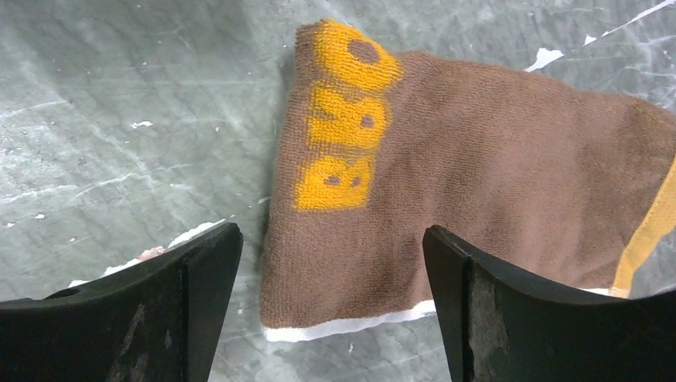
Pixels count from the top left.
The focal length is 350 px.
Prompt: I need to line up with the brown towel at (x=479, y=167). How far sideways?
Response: 0.073 metres to the right

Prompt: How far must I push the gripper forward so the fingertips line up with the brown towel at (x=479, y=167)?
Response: approximately 0.038 metres

